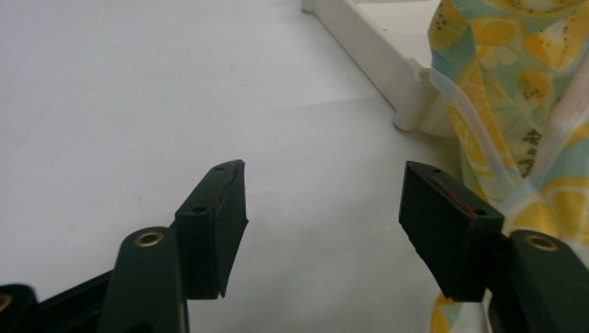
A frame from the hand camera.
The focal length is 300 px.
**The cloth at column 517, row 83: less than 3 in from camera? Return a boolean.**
False

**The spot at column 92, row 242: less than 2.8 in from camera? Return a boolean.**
False

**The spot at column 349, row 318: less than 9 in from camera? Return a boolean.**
True

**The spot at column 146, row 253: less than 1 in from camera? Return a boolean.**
False

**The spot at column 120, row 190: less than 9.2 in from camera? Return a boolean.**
True

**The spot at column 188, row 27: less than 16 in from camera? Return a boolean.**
True

